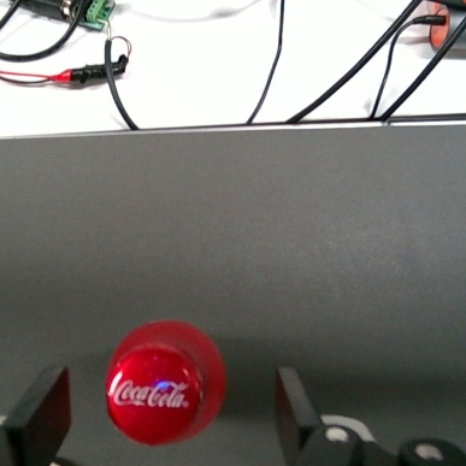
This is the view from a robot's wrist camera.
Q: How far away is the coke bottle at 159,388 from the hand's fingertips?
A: 0.7cm.
